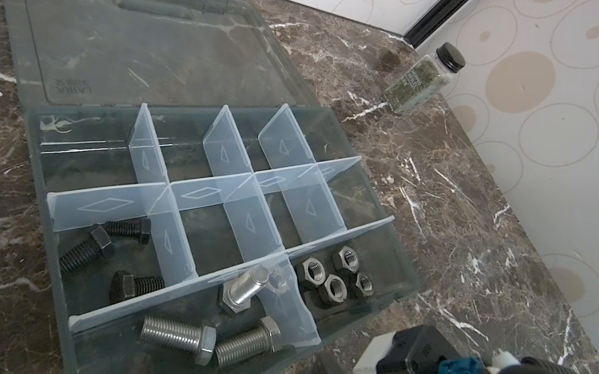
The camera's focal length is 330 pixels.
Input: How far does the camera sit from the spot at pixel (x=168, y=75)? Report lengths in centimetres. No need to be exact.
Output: ~33 cm.
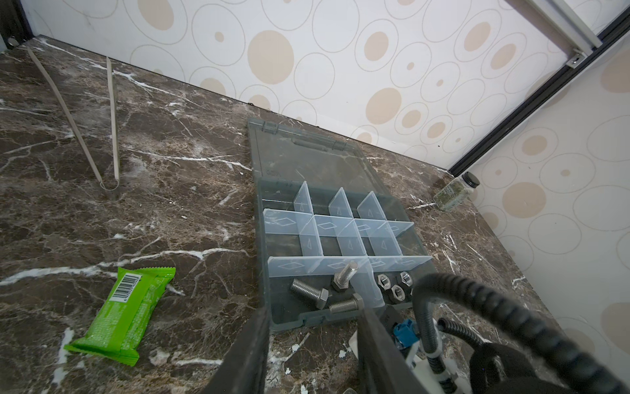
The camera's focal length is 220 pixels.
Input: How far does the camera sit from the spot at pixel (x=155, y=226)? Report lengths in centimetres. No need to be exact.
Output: ~28 cm.
